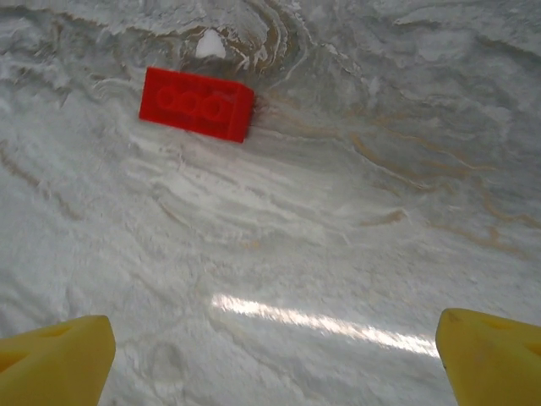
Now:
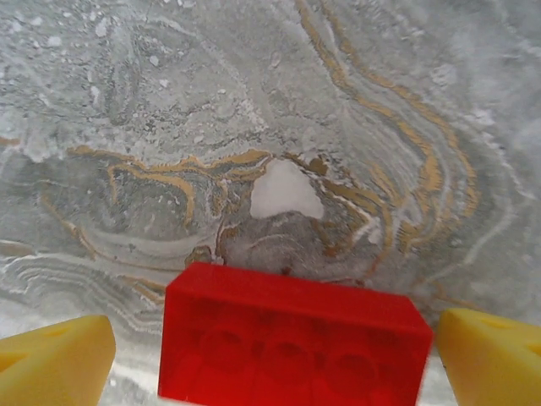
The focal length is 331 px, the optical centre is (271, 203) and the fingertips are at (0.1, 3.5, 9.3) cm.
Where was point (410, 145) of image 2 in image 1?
[264, 21]
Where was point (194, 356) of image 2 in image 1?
[154, 101]
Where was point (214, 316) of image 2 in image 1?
[163, 82]
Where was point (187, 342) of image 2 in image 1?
[152, 93]
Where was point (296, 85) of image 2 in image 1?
out of view
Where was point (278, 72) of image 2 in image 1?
out of view
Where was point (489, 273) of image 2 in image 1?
[296, 84]
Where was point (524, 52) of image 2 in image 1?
out of view
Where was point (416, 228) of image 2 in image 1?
[264, 61]
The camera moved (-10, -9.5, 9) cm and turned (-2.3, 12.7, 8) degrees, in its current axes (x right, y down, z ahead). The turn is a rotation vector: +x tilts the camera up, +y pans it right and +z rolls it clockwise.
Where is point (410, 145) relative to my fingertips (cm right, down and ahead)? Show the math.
Same point in image 1: (264, 21)
Lens distortion: small
Without the rotation = (264, 21) rotated by (2.3, -12.7, -8) degrees = (160, 4)
Parallax in x = 160 − 410 = -250 px
Pixels from centre = 160 − 271 = -111 px
Depth = (focal length × move right − pixels from centre × move ahead) ÷ parallax = (331 × (-10) − (-111) × 9) ÷ (-250) = (-3310 − (-999)) ÷ (-250) = -2311 ÷ (-250) = 9.2 cm
Right of the camera = (x − centre x) × depth ÷ focal length = (410 − 271) × 9.2 ÷ 331 = 3.9 cm
Down from the camera = (y − centre y) × depth ÷ focal length = (145 − 203) × 9.2 ÷ 331 = -1.6 cm
From the fingertips = (right, down, depth) − fingertips = (3.9, -1.6, 9.2) − (0.1, 3.5, 9.3) = (3.8, -5.1, -0.1) cm
Would closing now pinch that exact spot? no
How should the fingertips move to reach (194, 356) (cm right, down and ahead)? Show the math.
Same point in image 1: (154, 101)
Lens distortion: small
Without the rotation = (154, 101) rotated by (2.3, -12.7, -8) degrees = (44, 98)
Parallax in y = 98 − 356 = -258 px
Pixels from centre = 98 − 203 = -105 px
Depth = (focal length × move down − pixels from centre × move ahead) ÷ parallax = (331 × (-9.5) − (-105) × 9) ÷ (-258) = (-3144.5 − (-945)) ÷ (-258) = -2199.5 ÷ (-258) = 8.5 cm
Right of the camera = (x − centre x) × depth ÷ focal length = (194 − 271) × 8.5 ÷ 331 = -2.0 cm
Down from the camera = (y − centre y) × depth ÷ focal length = (356 − 203) × 8.5 ÷ 331 = 3.9 cm
From the fingertips = (right, down, depth) − fingertips = (-2.0, 3.9, 8.5) − (0.1, 3.5, 9.3) = (-2.1, 0.4, -0.8) cm
Would closing now pinch that exact spot? maybe
